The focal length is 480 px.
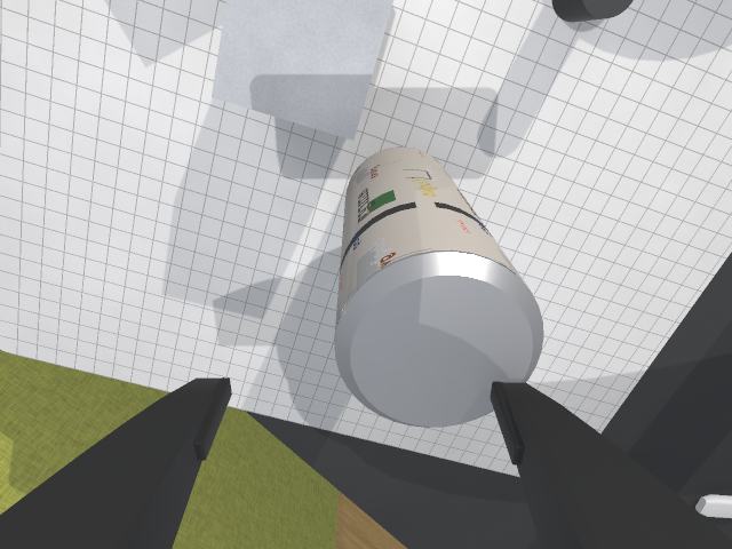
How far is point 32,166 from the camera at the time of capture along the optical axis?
0.23m

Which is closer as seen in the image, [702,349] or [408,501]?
[702,349]

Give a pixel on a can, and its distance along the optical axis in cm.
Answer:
(427, 297), 11.1 cm

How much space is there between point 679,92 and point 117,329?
310 millimetres

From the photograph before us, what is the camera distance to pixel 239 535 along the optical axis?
69.4 centimetres

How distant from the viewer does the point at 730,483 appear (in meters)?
0.33

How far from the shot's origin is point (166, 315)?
265 millimetres

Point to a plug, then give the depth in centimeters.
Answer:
(715, 506), 32.9 centimeters

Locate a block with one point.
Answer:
[301, 58]

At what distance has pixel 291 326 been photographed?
0.885 feet

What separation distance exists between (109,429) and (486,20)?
65.0cm

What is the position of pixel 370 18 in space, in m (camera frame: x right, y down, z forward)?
(0.001, -0.085, 0.158)

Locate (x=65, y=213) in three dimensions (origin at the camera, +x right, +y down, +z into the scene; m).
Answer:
(-0.150, -0.031, 0.239)

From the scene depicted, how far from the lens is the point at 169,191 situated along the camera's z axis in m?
0.23

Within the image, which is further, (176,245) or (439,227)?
(176,245)

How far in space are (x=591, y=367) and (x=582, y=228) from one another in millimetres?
91

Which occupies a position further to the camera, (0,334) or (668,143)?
(0,334)

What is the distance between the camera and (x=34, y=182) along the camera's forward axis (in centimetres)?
23.2

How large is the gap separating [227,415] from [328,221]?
0.68 m

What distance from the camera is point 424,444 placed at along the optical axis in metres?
0.31
